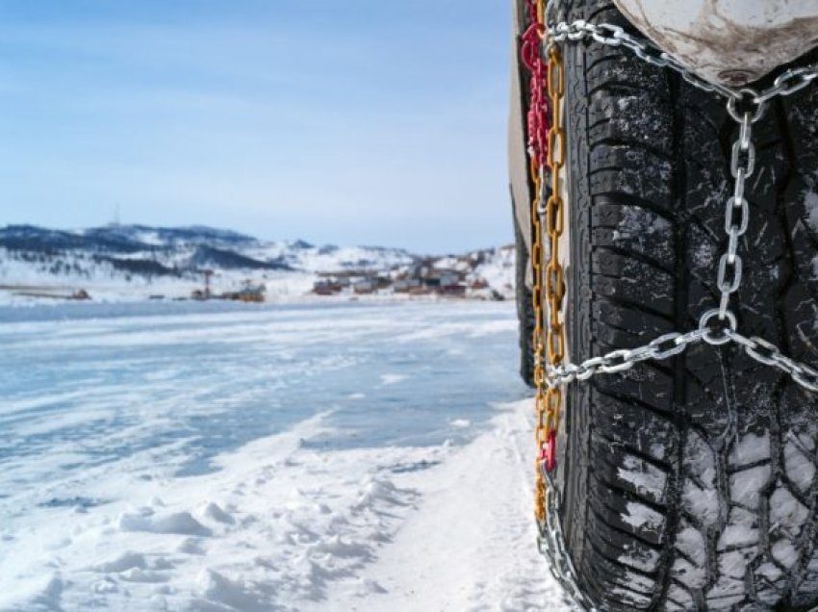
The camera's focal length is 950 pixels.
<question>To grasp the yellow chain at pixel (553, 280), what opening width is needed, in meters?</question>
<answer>0.024 meters</answer>
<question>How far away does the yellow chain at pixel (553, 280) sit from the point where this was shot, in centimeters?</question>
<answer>84.2 centimeters</answer>
